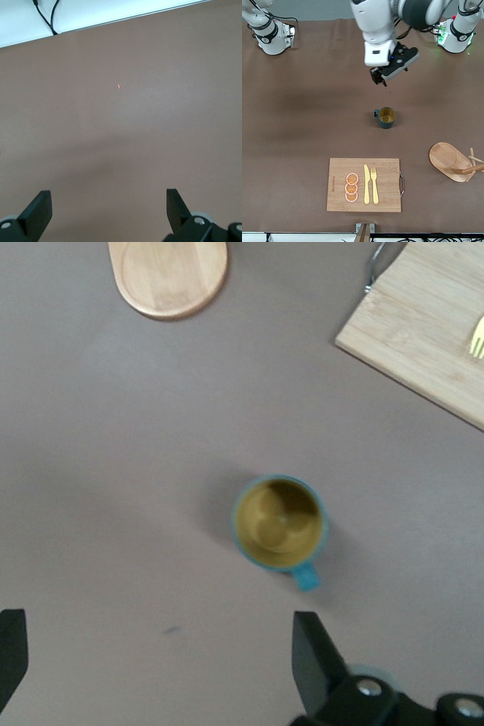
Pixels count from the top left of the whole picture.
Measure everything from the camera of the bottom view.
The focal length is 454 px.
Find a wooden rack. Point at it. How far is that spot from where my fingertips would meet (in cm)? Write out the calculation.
Where the fingertips would meet: at (159, 637), depth: about 16.4 cm
Wooden rack: at (167, 251), depth: about 53.3 cm
Forward = object depth - fingertip depth = 53.3 - 16.4 = 36.9 cm
Right of the fingertips: about -1.4 cm
Down from the fingertips: about -31.6 cm
Total distance = sqrt(forward^2 + right^2 + down^2) = sqrt(36.9^2 + (-1.4)^2 + (-31.6)^2) = 48.6 cm
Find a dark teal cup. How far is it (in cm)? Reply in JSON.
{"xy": [281, 521], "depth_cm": 47.2}
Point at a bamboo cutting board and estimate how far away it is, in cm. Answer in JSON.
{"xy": [431, 310], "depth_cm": 45.4}
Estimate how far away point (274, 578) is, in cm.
48.0
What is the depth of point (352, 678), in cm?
11.0
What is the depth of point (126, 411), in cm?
53.6
